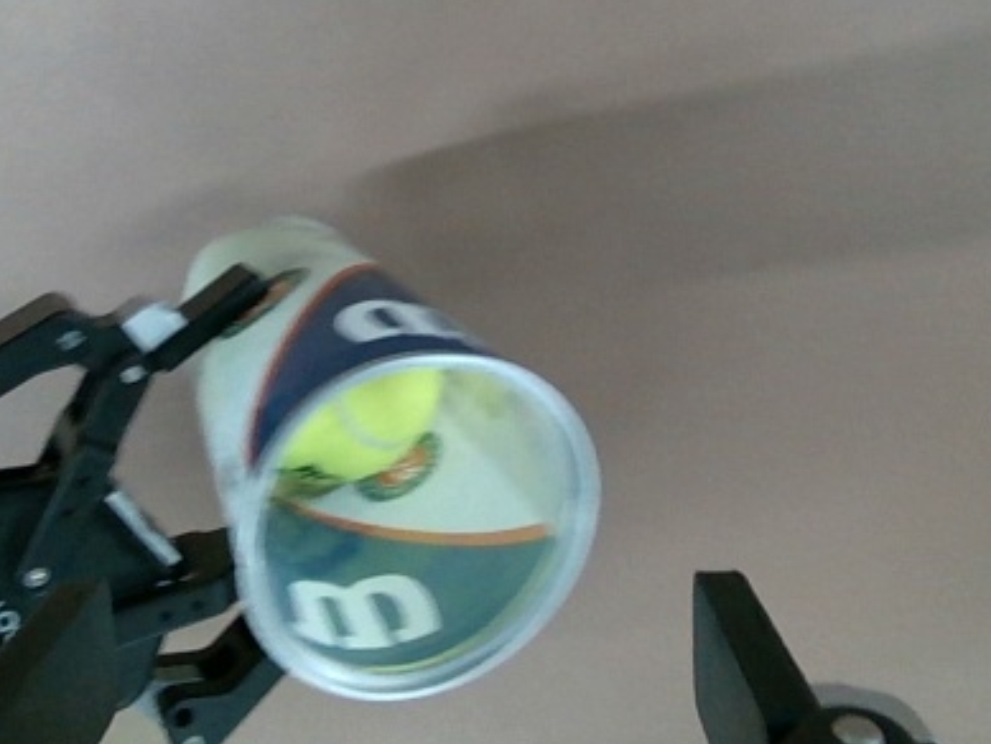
- From the fingertips, how far forward (along the gripper axis) is the yellow tennis ball at (357, 434)?
- 0.088 meters
- Would you need to slide right to line up with the yellow tennis ball at (357, 434)?
- no
- If I wanted my jaws lined up with the can at (403, 477), how far would I slide sideways?
- 0.006 meters to the left
- How far forward, along the gripper's axis, is the can at (403, 477) from the tips of the jaws?
- 0.096 meters
